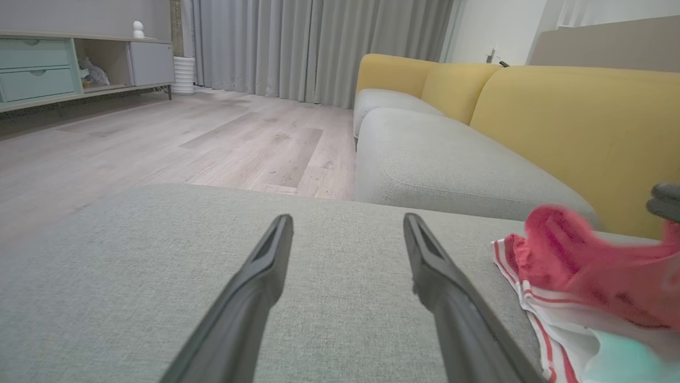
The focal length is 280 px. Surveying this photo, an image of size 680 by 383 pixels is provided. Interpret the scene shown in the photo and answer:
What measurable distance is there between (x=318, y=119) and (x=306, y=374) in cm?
269.1

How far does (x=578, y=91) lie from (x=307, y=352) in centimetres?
107.8

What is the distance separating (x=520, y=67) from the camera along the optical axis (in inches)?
49.21

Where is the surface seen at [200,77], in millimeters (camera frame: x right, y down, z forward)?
(-1765, -1439, 3534)

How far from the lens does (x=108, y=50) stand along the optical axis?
201.4cm

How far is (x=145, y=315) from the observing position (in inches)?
7.60

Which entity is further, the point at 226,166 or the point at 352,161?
the point at 352,161

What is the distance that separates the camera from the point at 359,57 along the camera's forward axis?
3.370 m

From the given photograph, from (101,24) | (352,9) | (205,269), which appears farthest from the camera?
(352,9)

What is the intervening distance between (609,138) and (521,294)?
738mm

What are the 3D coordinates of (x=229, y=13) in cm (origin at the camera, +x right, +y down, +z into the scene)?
(-128.7, -207.2, 325.6)

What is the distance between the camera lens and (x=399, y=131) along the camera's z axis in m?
0.967

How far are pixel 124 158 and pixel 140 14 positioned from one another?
1955 millimetres

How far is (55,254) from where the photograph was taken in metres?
0.246

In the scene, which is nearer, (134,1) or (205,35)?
(134,1)

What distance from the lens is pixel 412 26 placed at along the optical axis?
3.212 metres

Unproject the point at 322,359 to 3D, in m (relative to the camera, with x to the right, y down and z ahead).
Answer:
(-0.012, 0.110, 0.177)

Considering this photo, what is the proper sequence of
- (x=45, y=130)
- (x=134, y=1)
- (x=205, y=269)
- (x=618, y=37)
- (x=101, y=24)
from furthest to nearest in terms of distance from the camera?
(x=134, y=1), (x=101, y=24), (x=45, y=130), (x=618, y=37), (x=205, y=269)

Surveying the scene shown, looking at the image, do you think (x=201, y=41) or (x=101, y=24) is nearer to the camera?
(x=101, y=24)

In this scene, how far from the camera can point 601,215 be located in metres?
0.667

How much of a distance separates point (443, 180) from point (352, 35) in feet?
10.550

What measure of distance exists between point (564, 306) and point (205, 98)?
10.937ft

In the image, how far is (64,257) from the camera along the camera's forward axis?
0.243 metres
